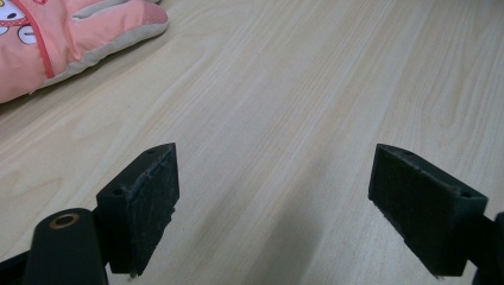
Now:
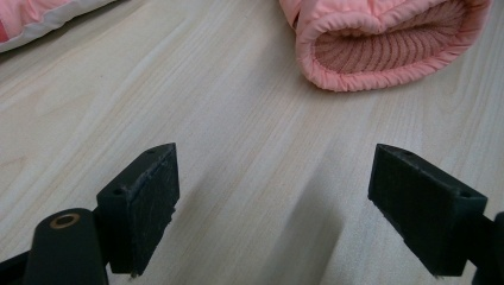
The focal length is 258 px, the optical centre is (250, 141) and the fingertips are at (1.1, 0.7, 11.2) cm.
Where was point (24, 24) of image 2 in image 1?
[68, 63]
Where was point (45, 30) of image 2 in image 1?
[84, 67]
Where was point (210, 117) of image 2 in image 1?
[223, 145]
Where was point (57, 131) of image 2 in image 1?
[89, 155]
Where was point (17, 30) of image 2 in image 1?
[62, 68]
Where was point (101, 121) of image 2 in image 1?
[127, 147]
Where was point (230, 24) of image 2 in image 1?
[242, 60]
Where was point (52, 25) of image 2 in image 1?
[90, 63]
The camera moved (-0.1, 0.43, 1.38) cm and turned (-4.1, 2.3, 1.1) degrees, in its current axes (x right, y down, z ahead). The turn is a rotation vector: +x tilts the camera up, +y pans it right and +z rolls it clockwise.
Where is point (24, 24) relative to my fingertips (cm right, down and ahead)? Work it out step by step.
Match in image 1: (68, 63)
Lens distortion: small
Without the rotation = (68, 63) rotated by (4.1, -2.3, -1.1) degrees = (45, 43)
Parallax in x = 45 - 24 = 21 px
Pixels from centre = 45 - 250 = -205 px
Depth = (focal length · move right - pixels from centre · move ahead) / parallax = (258 · (-0.1) - (-205) · 1.38) / 21 = (-25.8 - (-282.9)) / 21 = 257.1 / 21 = 12.2 cm
Right of the camera = (x - centre x) · depth / focal length = (24 - 250) · 12.2 / 258 = -10.7 cm
Down from the camera = (y - centre y) · depth / focal length = (24 - 141) · 12.2 / 258 = -5.5 cm
Offset = (right, down, depth) - fingertips = (-10.7, -5.5, 12.2) - (1.1, 0.7, 11.2) = (-11.8, -6.2, 1.0) cm
Would the fingertips close on that exact spot? no
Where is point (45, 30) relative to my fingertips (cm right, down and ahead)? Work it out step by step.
Match in image 1: (84, 67)
Lens distortion: small
Without the rotation = (84, 67) rotated by (4.1, -2.3, -1.1) degrees = (63, 48)
Parallax in x = 63 - 45 = 18 px
Pixels from centre = 63 - 250 = -187 px
Depth = (focal length · move right - pixels from centre · move ahead) / parallax = (258 · (-0.1) - (-187) · 1.38) / 18 = (-25.8 - (-258.06)) / 18 = 232.26 / 18 = 12.9 cm
Right of the camera ≈ -10.4 cm
Down from the camera ≈ -5.7 cm
Offset = (right, down, depth) - fingertips = (-10.4, -5.7, 12.9) - (1.1, 0.7, 11.2) = (-11.5, -6.4, 1.7) cm
Would the fingertips close on that exact spot? no
